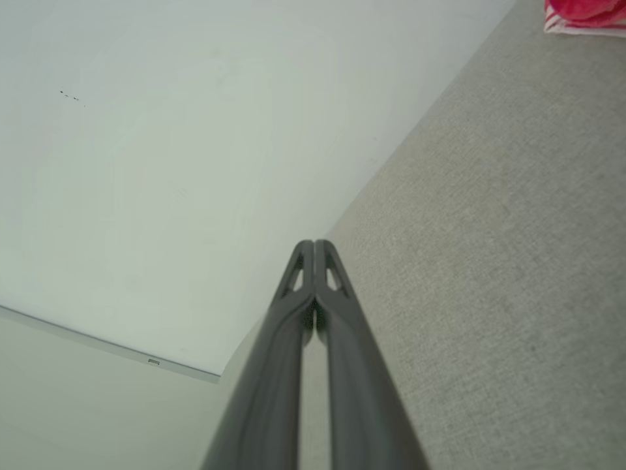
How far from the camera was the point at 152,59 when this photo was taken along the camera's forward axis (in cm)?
53.8

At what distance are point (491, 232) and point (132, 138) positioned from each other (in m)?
0.663

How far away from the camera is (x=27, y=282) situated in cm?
87.9

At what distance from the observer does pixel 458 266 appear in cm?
21.4

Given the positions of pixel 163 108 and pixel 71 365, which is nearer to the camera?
pixel 163 108

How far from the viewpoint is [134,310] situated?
93.1cm

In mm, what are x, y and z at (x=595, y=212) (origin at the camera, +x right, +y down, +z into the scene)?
(139, -11, 153)

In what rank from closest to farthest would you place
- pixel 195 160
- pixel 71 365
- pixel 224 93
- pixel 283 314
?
pixel 283 314 < pixel 224 93 < pixel 195 160 < pixel 71 365

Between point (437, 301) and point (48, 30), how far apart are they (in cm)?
72.8

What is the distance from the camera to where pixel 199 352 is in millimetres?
1050

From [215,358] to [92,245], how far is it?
1.743 feet

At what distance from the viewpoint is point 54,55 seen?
53.9 centimetres

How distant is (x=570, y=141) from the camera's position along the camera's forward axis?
0.180 m

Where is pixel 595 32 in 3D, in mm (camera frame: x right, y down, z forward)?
(182, -130, 194)

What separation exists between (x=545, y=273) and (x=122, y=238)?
2.783ft

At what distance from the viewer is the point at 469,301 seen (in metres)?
0.195

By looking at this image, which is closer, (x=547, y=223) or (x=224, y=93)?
(x=547, y=223)

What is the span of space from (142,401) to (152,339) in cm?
21.9

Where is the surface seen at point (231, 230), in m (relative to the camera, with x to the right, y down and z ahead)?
(-0.189, -0.012, 0.743)

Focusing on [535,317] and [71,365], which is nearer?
[535,317]

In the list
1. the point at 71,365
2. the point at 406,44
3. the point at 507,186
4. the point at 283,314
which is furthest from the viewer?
the point at 71,365

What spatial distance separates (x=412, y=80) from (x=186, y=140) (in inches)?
17.04

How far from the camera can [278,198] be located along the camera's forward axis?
2.257 ft
